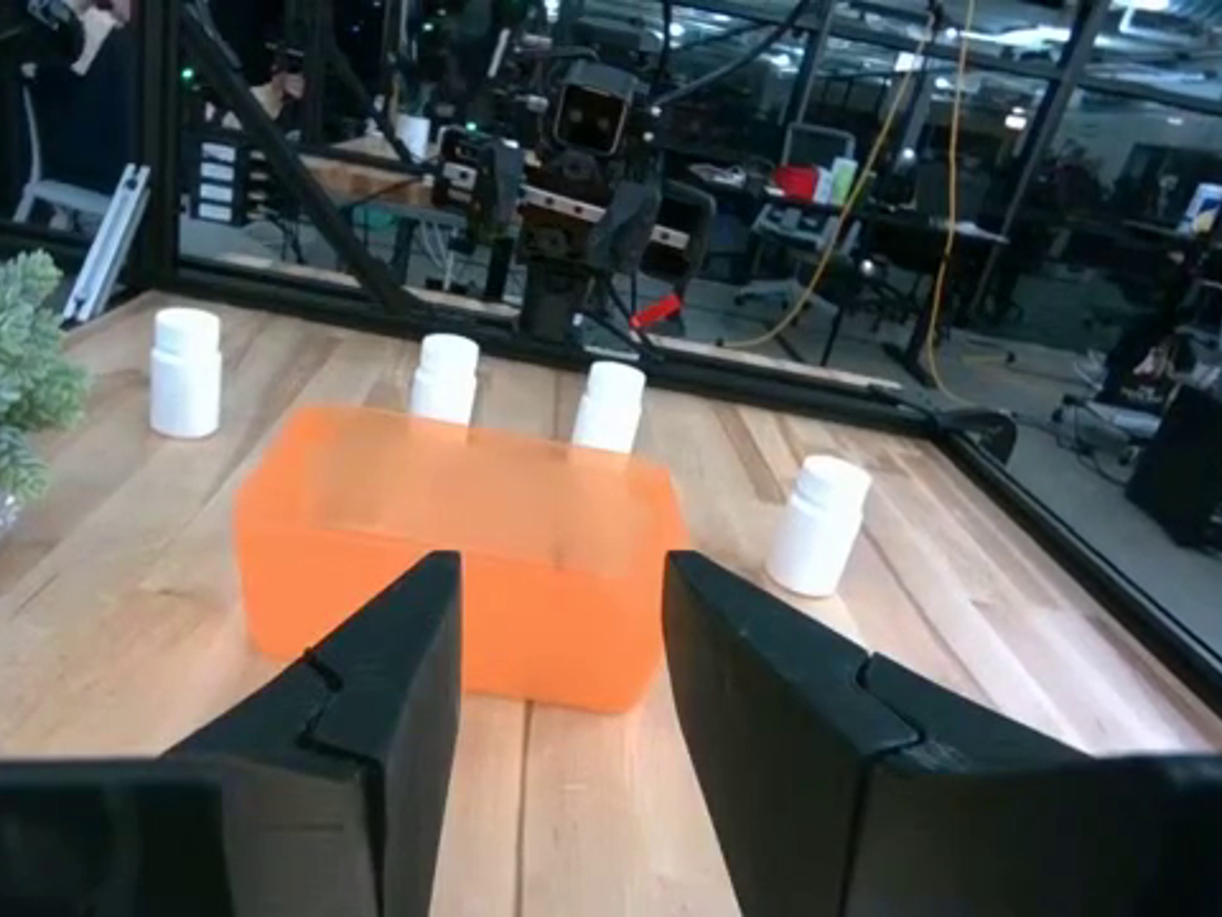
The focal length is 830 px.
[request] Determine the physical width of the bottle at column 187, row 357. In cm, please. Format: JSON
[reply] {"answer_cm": 4}
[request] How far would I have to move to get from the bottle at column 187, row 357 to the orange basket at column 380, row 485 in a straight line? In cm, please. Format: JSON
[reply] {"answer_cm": 16}
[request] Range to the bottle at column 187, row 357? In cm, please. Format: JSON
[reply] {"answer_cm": 49}
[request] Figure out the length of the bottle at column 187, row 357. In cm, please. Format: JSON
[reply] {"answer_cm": 8}
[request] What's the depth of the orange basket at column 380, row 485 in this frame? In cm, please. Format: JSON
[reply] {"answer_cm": 42}
